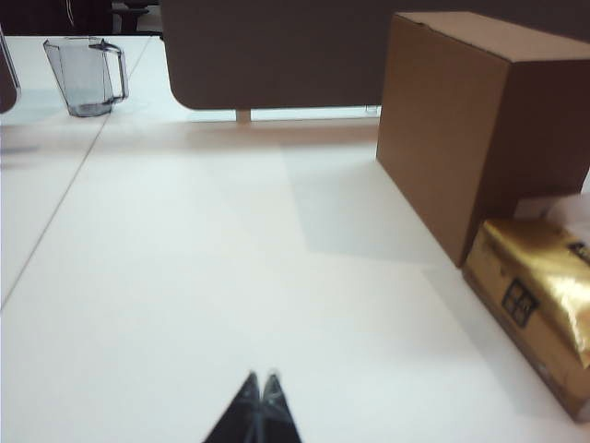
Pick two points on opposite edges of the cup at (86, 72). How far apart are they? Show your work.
Real span ≈ 10.4 cm
Edge pixels: (57, 83), (125, 60)
Span in the image = √((125 − 57)² + (83 − 60)²) = 72 px
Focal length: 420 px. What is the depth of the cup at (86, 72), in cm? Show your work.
Distance from the camera = focal length × real span ÷ span in the image = 420 × 10.4 ÷ 72 = 60.7 cm
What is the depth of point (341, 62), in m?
0.622
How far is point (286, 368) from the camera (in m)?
0.268
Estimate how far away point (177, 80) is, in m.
0.599
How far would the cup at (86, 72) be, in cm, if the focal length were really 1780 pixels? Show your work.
Distance from the camera = focal length × real span ÷ span in the image = 1780 × 10.4 ÷ 72 = 257.1 cm
